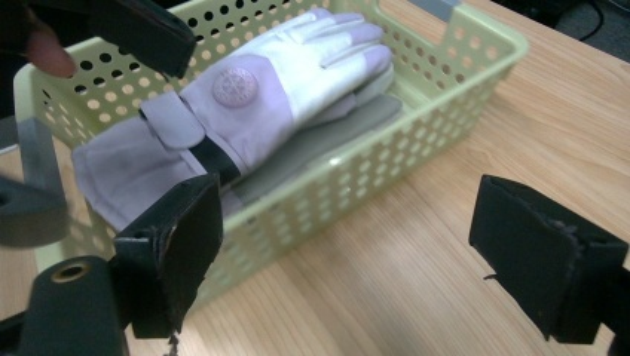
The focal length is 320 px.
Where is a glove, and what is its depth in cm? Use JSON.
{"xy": [213, 129], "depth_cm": 20.3}
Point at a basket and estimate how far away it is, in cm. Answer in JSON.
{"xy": [452, 70], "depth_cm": 25.7}
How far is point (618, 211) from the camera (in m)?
0.221
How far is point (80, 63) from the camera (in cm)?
24.5
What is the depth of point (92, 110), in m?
0.271
